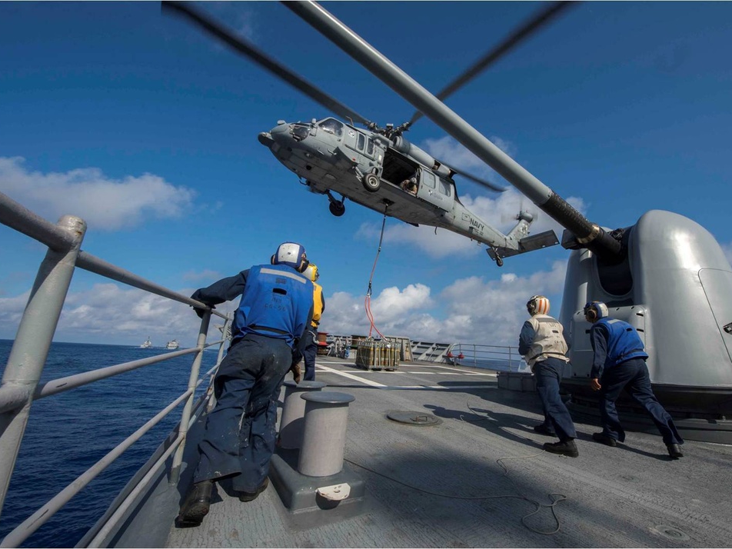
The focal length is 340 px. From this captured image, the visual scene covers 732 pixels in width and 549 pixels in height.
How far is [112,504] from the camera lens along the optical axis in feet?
5.31

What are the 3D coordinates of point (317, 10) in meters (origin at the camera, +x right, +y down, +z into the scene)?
(-0.44, -2.37, 3.04)

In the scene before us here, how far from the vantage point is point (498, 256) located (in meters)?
12.6

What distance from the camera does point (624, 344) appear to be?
138 inches

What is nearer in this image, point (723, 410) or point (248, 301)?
point (248, 301)

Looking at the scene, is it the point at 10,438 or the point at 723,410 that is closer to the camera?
the point at 10,438

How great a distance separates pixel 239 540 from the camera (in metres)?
1.58

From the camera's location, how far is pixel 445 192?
1055 centimetres

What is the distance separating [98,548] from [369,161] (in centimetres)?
895

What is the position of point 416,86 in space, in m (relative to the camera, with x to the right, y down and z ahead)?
(0.54, -2.01, 3.60)

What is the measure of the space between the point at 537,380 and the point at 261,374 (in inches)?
110

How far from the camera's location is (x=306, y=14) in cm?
302

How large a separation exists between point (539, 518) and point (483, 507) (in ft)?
0.97

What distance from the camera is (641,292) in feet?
13.5

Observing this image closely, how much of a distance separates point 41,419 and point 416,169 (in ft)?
56.6

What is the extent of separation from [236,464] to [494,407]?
4.13 meters

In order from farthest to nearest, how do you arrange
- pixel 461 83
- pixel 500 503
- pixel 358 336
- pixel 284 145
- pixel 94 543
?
pixel 358 336
pixel 284 145
pixel 461 83
pixel 500 503
pixel 94 543

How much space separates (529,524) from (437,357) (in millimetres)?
15643

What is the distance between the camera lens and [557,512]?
6.27ft

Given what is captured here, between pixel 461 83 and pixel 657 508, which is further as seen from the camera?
pixel 461 83

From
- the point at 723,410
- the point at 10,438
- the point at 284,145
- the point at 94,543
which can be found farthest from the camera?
the point at 284,145

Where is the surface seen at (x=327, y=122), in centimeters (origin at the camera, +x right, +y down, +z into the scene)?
(-101, -397, 883)

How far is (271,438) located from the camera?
2201mm
